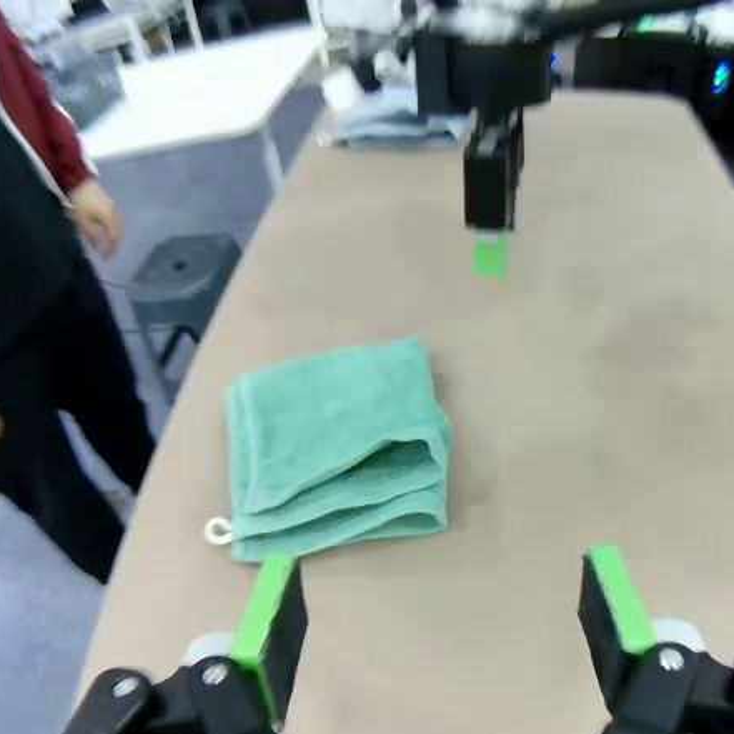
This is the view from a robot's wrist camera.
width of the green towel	17.6 cm.
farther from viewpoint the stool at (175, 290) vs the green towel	The stool.
